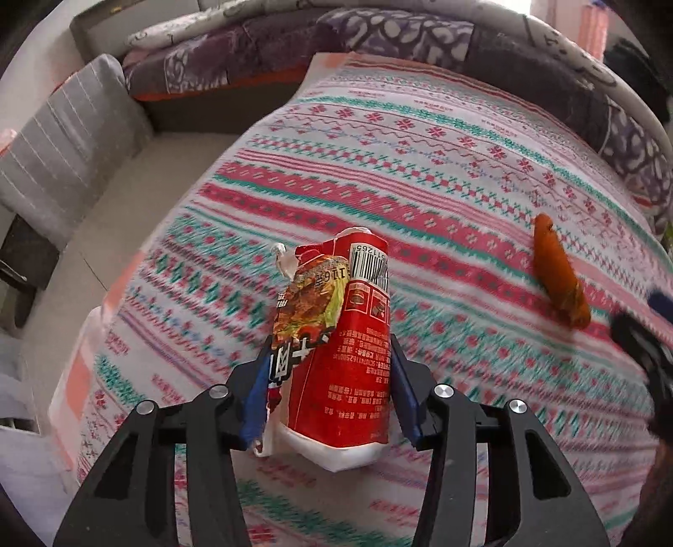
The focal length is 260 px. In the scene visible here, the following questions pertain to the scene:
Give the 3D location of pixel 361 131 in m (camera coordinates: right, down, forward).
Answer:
(0.025, -0.125, 0.196)

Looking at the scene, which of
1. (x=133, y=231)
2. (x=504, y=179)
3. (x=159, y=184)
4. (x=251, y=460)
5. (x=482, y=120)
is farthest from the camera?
(x=159, y=184)

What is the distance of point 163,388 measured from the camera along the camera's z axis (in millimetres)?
121

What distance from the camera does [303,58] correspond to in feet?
1.128

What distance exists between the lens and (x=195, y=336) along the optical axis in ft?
0.437

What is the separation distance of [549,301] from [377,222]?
129 millimetres

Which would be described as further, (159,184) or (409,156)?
(159,184)

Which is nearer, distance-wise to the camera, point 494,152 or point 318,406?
point 318,406

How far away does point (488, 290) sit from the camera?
132 mm

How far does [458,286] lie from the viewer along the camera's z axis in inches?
5.33

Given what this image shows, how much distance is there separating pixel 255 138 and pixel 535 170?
260 mm

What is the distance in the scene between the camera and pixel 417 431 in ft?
0.212

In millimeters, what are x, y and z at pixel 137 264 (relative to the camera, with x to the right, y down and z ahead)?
(-151, -12, 160)

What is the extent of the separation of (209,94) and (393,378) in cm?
79.0

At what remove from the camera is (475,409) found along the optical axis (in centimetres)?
6.8

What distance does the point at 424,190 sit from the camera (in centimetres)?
16.6

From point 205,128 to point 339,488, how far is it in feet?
3.159
